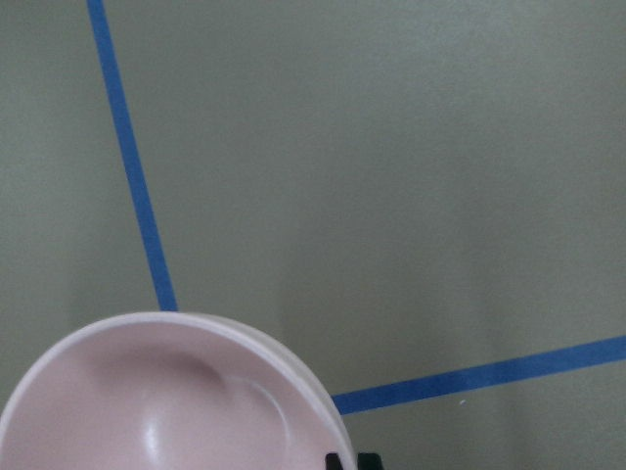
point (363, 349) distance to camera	8.7 in
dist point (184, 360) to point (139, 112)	5.6 in
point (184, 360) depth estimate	7.6 in
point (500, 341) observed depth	8.2 in
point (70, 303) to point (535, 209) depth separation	2.0 in
